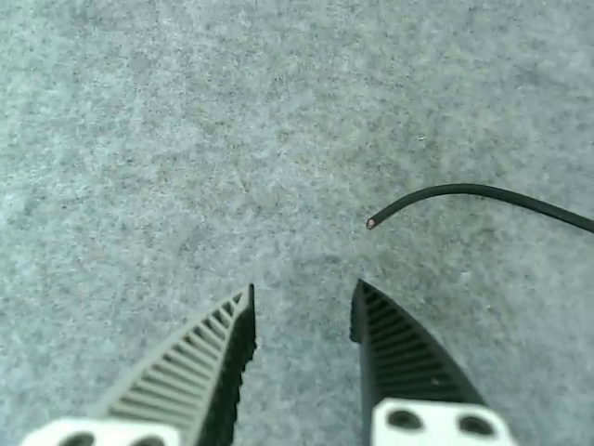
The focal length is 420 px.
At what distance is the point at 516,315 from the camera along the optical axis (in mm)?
182

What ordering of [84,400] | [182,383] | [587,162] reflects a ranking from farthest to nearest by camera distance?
1. [587,162]
2. [84,400]
3. [182,383]

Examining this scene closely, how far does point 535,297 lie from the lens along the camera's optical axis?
7.27 inches

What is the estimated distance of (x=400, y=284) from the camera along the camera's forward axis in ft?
0.599

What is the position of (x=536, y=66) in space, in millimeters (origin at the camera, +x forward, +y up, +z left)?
(219, 82, -126)

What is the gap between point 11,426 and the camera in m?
0.158

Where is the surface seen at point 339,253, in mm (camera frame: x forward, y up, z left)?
(185, -13, -19)

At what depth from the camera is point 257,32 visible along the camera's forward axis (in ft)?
0.707

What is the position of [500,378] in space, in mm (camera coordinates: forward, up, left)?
(174, -64, -85)

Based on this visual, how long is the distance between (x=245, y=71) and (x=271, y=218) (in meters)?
0.078

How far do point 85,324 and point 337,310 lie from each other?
0.339 ft

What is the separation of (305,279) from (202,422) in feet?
0.348

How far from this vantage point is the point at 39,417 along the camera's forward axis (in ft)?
0.525

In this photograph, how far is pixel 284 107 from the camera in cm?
20.5

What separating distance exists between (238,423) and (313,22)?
193 millimetres

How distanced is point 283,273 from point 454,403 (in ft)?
0.354

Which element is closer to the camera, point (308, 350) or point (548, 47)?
point (308, 350)

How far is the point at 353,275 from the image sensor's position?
18.3 cm

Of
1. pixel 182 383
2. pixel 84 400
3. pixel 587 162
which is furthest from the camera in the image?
pixel 587 162

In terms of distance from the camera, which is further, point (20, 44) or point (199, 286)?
point (20, 44)

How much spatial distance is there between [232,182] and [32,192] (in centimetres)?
8.8

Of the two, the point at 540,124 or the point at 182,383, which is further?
the point at 540,124

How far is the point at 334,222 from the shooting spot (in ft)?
0.620
